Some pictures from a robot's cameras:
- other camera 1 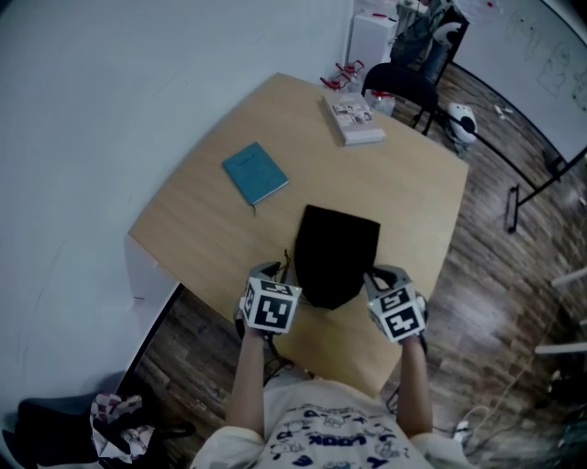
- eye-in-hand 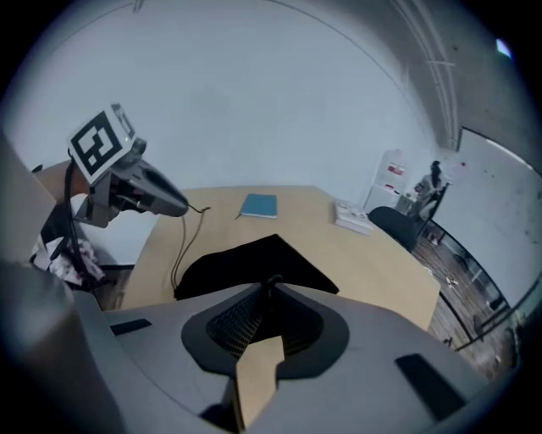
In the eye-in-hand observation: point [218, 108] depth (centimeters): 49.9
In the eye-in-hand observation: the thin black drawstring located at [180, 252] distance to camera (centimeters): 29.5
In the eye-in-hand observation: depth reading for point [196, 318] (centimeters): 5.2
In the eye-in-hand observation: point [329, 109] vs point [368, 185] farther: point [368, 185]
